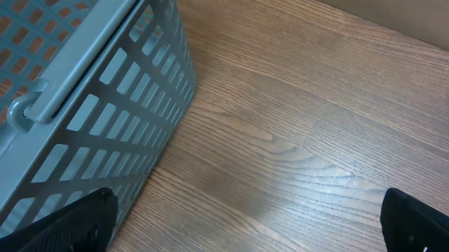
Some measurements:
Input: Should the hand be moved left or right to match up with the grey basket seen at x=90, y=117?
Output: Left.
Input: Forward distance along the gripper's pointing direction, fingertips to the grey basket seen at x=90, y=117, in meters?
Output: 0.073 m.
